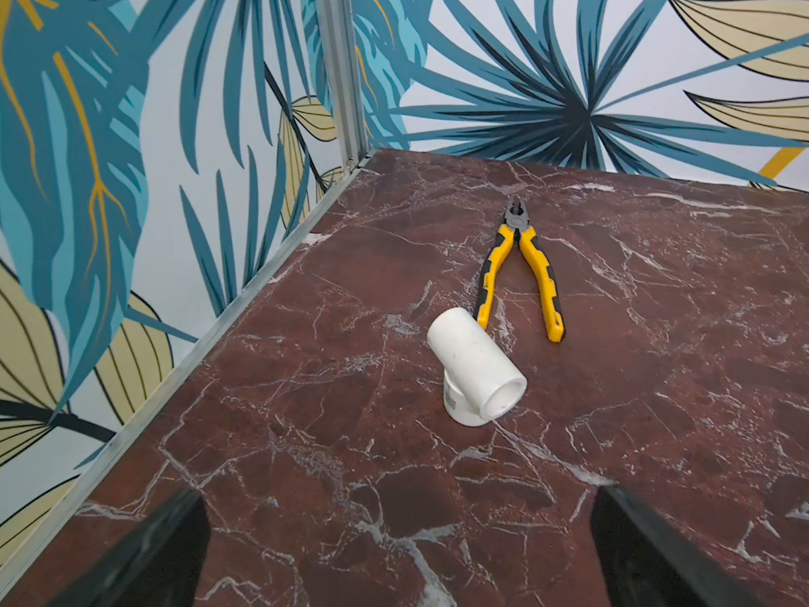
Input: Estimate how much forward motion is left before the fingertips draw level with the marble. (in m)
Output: The gripper's remaining advance to be level with the marble is 0.159 m.
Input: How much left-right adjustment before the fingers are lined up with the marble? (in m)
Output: Measured left/right from the fingertips, the marble sits 0.252 m right.
